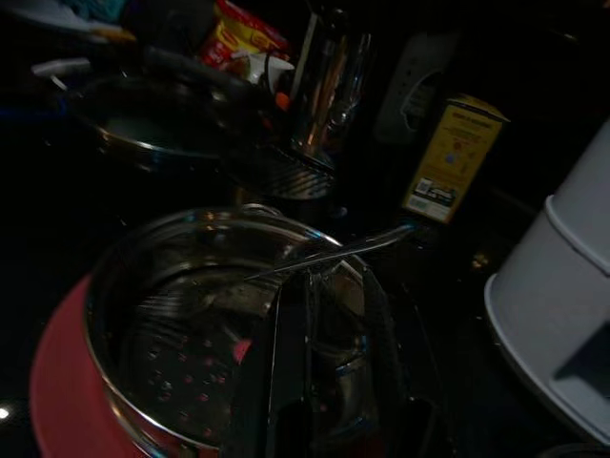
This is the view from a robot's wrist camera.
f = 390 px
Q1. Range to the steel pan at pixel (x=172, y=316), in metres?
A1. 0.22 m or so.

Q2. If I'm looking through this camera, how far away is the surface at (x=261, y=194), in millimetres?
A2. Somewhere near 376 mm.

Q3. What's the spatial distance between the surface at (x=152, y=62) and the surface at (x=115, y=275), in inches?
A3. I get 18 in.

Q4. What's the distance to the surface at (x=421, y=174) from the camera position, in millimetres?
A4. Estimated at 477 mm.

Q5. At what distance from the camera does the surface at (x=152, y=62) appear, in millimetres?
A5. That's 571 mm.

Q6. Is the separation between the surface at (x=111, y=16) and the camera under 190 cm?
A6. Yes

